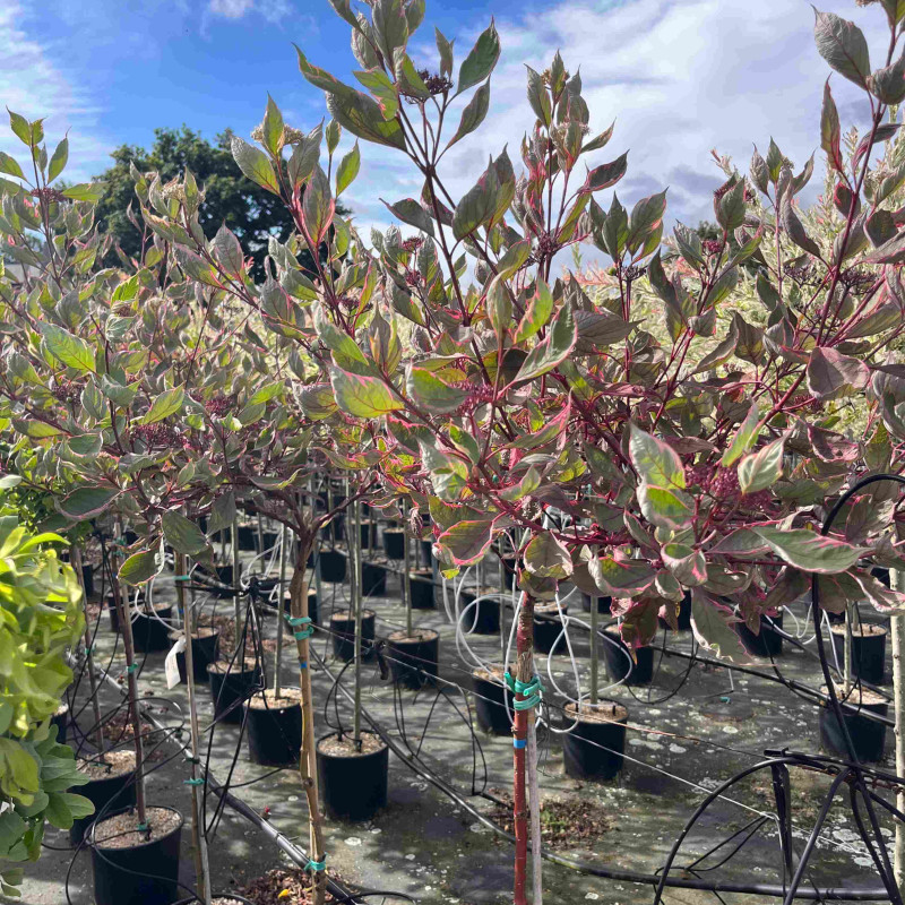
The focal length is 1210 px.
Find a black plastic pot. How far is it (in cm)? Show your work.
Position in the image: (353, 783)
Opposite edges: (317, 750), (385, 807)
Apparent size = sqrt((385 - 317)^2 + (807 - 750)^2) = 89 px
Actual size: about 34.0 cm
Distance = focal length * actual size / apparent size = 1210 * 34.0 / 89 = 462.2 cm
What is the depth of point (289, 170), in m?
2.528
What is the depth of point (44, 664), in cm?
241.1
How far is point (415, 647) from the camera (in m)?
6.052
